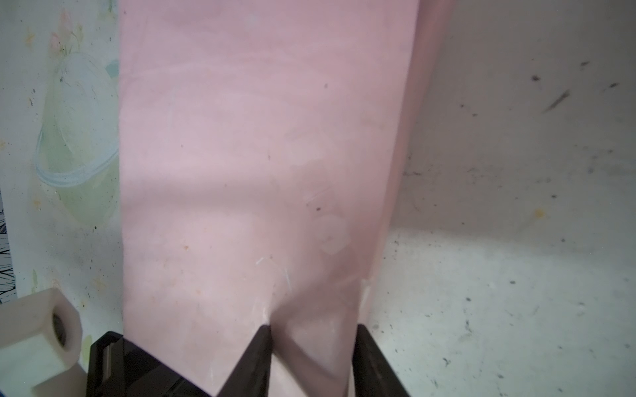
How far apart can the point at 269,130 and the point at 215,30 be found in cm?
4.0

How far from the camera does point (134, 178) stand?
0.109 meters

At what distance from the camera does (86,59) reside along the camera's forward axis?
254 mm

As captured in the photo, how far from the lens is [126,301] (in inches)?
4.85

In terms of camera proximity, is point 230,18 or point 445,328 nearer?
point 230,18

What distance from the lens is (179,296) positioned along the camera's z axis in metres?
0.107

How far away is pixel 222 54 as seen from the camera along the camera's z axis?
0.081 metres

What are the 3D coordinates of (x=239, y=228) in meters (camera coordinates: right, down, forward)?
(-0.029, 0.007, 0.088)

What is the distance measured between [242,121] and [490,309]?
6.22 inches

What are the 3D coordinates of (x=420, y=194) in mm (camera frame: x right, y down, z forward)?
(65, -9, 134)

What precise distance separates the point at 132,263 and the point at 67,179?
30.8 cm

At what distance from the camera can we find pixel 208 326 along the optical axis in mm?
102

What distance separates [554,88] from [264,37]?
0.446ft

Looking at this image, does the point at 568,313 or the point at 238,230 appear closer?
the point at 238,230

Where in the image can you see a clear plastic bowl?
(76,137)

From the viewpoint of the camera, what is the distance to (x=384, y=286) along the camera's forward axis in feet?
0.485

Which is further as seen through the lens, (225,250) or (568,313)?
(568,313)

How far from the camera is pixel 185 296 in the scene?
0.347 ft
